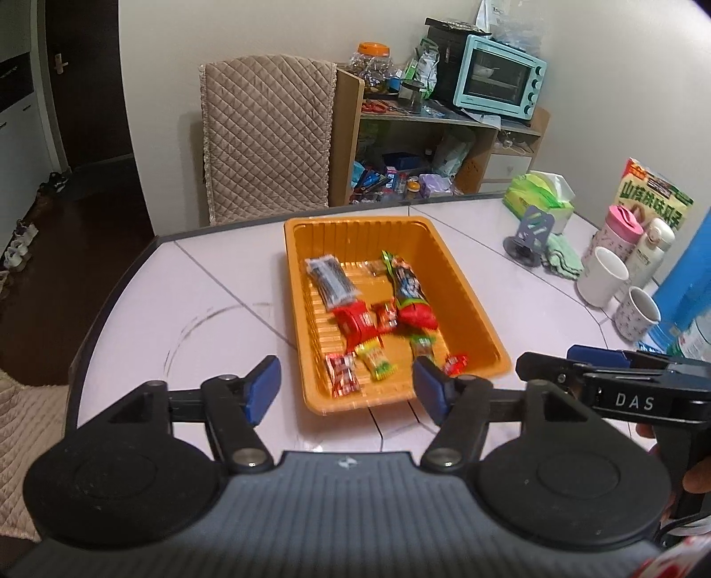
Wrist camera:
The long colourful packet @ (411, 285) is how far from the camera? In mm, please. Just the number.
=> 438
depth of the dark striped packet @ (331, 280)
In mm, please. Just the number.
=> 429
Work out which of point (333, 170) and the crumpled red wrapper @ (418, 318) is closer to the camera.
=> crumpled red wrapper @ (418, 318)
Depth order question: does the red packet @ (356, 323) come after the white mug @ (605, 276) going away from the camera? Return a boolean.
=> False
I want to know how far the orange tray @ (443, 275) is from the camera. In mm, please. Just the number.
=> 428
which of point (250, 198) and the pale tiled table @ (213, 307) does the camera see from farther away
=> point (250, 198)
